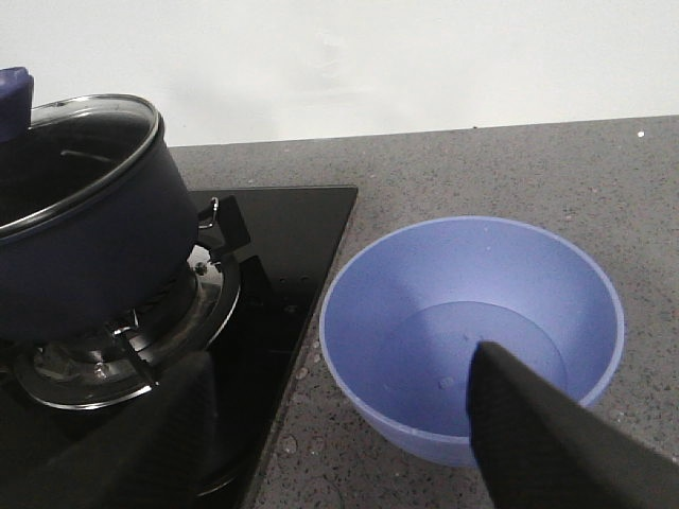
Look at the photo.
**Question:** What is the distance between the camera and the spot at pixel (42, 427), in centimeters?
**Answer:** 34.7

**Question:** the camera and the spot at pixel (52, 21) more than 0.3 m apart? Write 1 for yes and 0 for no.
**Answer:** 1

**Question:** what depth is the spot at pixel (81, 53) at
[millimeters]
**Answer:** 589

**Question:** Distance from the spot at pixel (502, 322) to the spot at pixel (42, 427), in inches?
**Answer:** 12.1

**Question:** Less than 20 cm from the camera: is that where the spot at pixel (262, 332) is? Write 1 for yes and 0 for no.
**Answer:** 0

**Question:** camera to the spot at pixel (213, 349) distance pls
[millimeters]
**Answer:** 371

